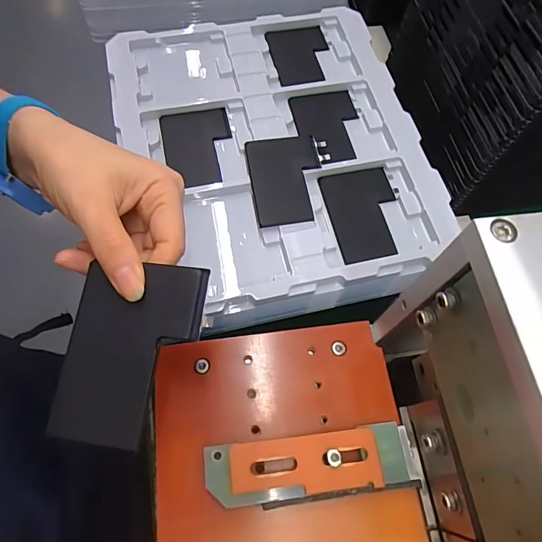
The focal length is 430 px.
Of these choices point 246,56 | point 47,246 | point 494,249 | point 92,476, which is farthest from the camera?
point 47,246

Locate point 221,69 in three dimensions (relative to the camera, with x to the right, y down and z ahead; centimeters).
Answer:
(-5.1, -20.9, 43.9)

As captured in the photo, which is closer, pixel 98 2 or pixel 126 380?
pixel 126 380

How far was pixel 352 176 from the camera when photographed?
0.41 metres

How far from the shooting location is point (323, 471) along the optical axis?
236mm

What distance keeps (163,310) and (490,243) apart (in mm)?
149

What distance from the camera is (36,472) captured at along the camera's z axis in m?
0.25

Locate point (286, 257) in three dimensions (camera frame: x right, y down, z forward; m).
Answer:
(0.012, -0.012, 0.356)

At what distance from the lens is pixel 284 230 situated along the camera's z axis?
363 mm

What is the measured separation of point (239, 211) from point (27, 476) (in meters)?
0.24

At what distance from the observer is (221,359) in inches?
10.57

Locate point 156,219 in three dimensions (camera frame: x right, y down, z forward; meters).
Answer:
(-0.063, -0.028, 0.237)

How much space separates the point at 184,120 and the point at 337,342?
0.27 meters

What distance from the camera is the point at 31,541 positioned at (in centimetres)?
24.3

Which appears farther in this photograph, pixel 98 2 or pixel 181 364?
pixel 98 2

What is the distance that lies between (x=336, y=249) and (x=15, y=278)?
0.59 meters

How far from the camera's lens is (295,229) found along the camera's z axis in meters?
0.36

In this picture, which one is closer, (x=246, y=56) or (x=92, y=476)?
(x=92, y=476)

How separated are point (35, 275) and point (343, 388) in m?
0.63

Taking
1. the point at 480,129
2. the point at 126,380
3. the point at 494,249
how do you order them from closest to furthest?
the point at 494,249
the point at 126,380
the point at 480,129

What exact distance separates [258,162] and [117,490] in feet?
0.96

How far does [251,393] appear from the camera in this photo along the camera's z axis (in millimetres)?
261

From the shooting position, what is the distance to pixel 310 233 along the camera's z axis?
36.3 centimetres
